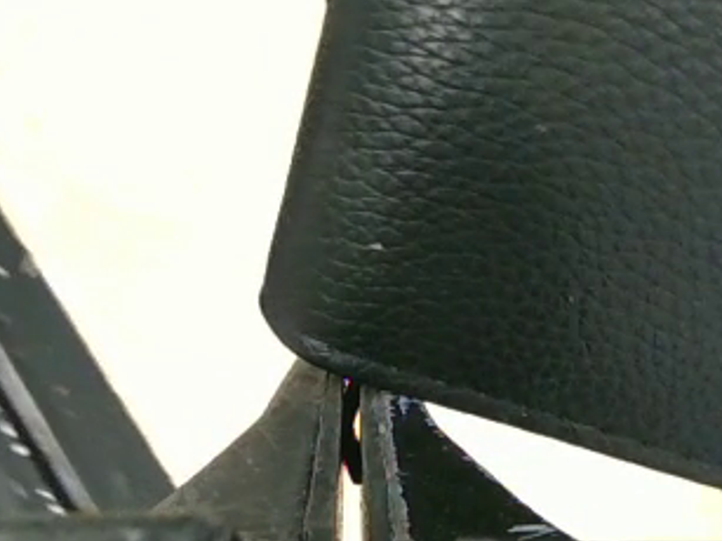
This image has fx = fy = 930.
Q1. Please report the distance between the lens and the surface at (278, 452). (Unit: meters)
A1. It's 0.097 m away.

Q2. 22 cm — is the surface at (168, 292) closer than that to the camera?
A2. No

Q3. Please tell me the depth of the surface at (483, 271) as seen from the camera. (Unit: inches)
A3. The camera is 4.4 in from the surface at (483, 271).

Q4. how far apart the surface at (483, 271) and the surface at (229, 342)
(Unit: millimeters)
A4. Around 203 mm.

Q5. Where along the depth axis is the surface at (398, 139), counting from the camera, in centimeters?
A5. The depth is 10.5 cm.

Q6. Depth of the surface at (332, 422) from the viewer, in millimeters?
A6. Close to 107 mm.

